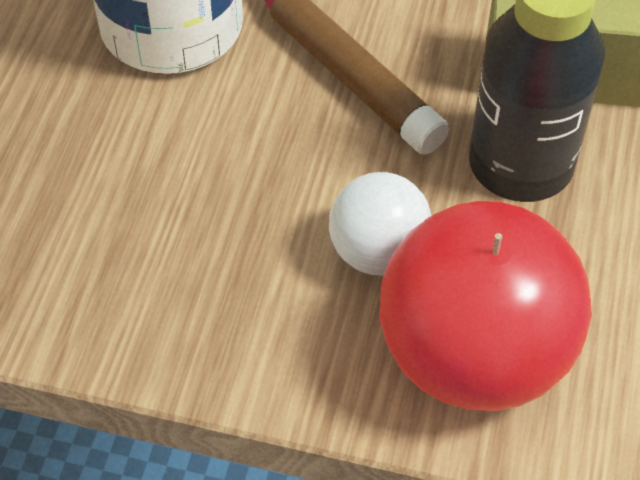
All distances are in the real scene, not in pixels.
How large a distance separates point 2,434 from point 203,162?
829 mm

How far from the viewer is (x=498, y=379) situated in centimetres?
47.7

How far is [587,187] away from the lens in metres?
0.586

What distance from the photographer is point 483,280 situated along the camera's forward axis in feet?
1.550

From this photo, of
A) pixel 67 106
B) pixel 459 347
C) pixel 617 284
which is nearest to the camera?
pixel 459 347

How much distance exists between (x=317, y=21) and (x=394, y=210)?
130 millimetres

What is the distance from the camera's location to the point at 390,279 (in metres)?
0.496

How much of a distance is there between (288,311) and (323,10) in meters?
0.172

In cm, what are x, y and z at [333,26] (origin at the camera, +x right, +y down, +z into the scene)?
(0.6, -10.0, 61.6)

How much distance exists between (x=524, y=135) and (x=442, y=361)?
0.116 m

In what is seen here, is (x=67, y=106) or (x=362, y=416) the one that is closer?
(x=362, y=416)

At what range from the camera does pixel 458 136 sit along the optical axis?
602mm

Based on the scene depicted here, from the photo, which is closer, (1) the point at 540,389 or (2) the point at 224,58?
(1) the point at 540,389

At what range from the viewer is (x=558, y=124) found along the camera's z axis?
538 millimetres

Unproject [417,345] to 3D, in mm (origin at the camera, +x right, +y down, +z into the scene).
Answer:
(36, 39, 482)

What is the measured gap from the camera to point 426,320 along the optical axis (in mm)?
477

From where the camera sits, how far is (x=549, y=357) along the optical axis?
0.478 m

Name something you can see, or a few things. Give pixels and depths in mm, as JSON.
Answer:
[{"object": "bottle", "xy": [535, 97], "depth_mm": 524}]
